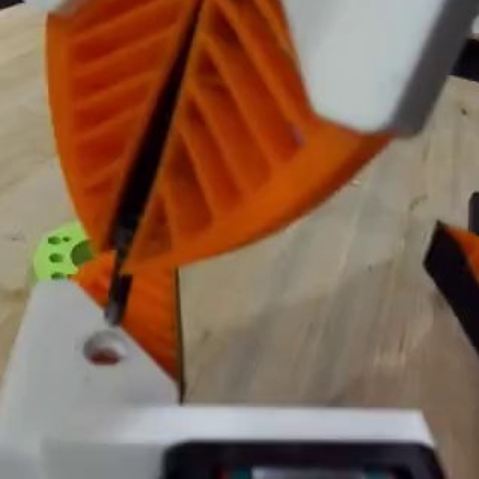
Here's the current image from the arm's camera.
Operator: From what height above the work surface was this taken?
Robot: ~27.5 centimetres
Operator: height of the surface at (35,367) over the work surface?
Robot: ~18.9 centimetres
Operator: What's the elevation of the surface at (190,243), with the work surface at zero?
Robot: ~21.2 centimetres
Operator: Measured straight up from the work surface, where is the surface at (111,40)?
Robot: ~23.7 centimetres
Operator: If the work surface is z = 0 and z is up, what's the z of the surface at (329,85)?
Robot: ~24.7 centimetres
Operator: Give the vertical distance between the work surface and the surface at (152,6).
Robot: ~24.6 centimetres
